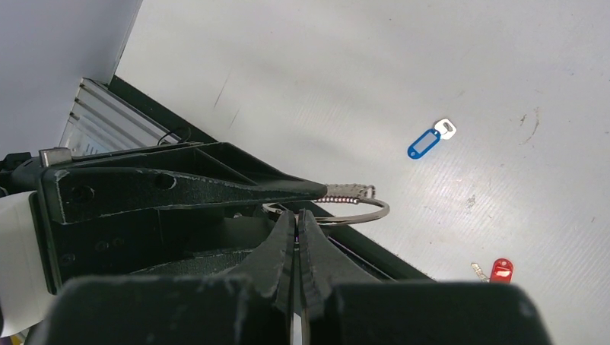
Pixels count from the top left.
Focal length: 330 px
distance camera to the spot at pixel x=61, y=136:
62.1cm.
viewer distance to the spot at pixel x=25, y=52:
48.7cm.
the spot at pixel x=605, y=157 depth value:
38.3cm.
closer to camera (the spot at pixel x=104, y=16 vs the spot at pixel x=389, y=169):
The spot at pixel x=389, y=169.
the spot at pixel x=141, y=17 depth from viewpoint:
54.5cm.
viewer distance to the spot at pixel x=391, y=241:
45.6cm.
